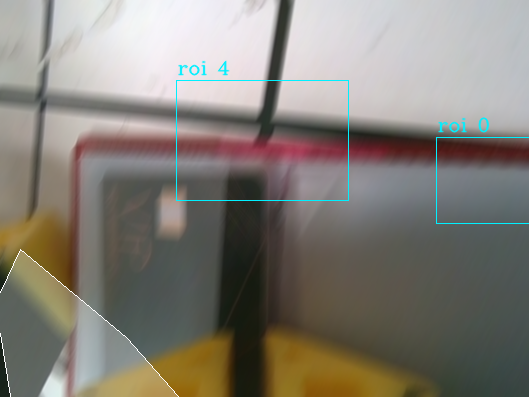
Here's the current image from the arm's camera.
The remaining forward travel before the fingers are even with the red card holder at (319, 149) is 0.7 inches.
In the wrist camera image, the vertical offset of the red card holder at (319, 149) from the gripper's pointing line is 1.8 inches up.
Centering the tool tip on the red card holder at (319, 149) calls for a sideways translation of 0.6 inches right.
